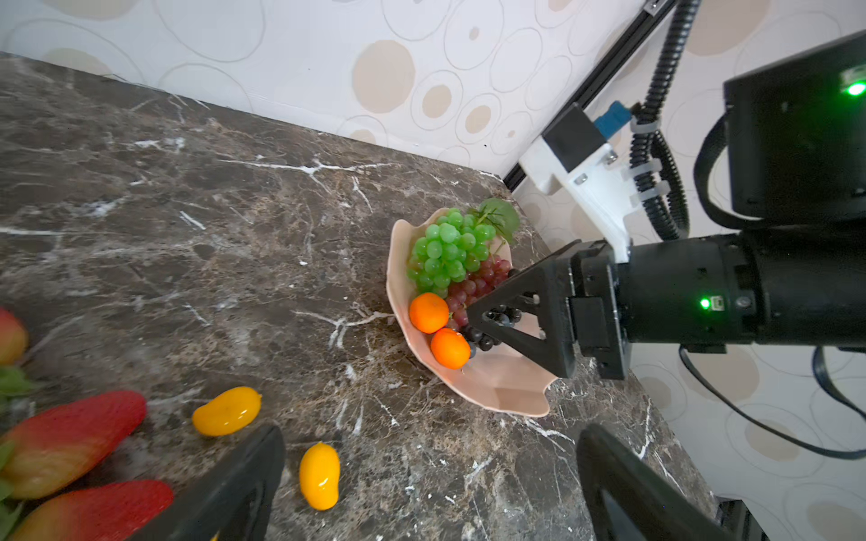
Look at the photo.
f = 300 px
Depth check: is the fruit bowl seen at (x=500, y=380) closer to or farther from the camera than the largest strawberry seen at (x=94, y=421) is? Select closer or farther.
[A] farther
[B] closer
[A] farther

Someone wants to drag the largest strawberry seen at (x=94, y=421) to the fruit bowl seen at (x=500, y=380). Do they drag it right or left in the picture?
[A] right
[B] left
[A] right

